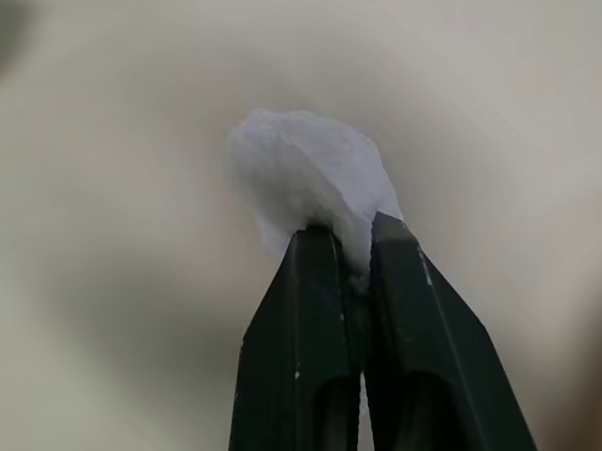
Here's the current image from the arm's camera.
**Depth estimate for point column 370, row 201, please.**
Estimated at 8 centimetres.

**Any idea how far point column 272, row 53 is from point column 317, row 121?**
8 centimetres

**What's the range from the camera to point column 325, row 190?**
About 8 centimetres.

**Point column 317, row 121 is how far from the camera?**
The depth is 9 centimetres.

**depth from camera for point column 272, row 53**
16 centimetres from the camera.

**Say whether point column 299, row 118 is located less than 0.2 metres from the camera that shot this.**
yes

